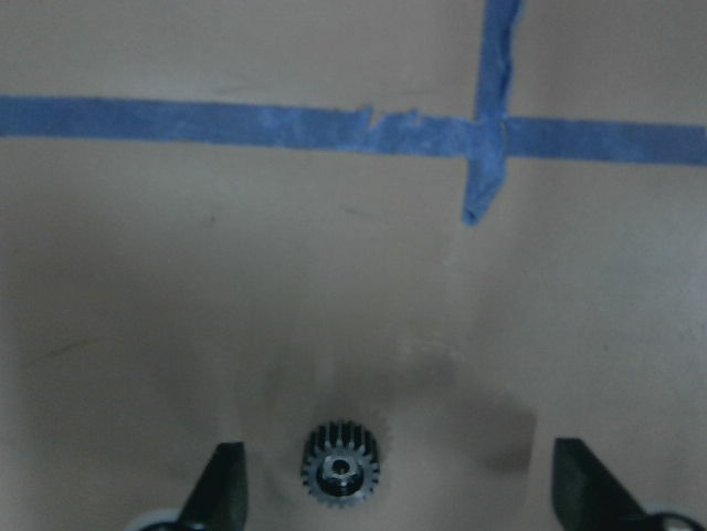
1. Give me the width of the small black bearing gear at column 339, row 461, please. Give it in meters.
Maybe 0.022 m.
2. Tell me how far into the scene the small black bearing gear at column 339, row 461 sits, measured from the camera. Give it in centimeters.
Around 14.4 cm.
